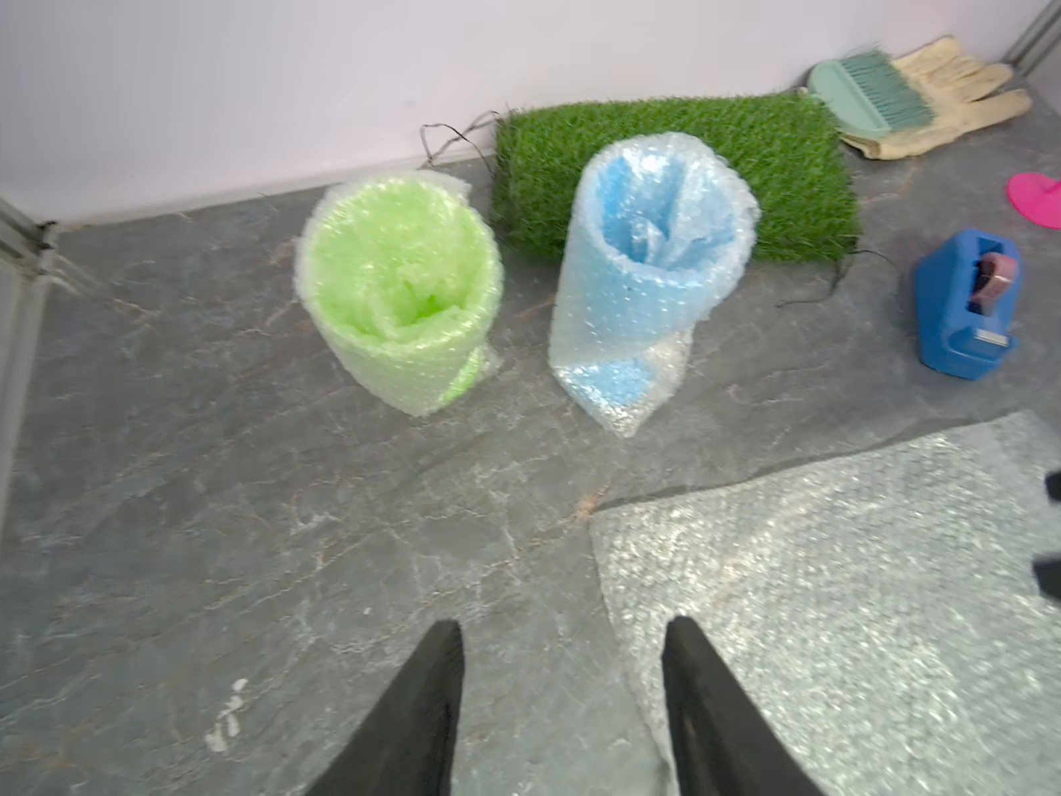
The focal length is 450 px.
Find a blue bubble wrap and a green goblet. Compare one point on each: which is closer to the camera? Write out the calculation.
Blue bubble wrap: pixel (653, 276), depth ≈ 21.1 cm
Green goblet: pixel (401, 290), depth ≈ 24.7 cm
Comparison: 21.1 < 24.7
Closer to the camera: blue bubble wrap
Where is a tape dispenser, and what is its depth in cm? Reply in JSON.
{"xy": [966, 311], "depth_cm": 38.1}
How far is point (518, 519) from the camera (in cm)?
33.7
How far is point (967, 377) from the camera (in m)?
0.391
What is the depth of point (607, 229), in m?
0.254
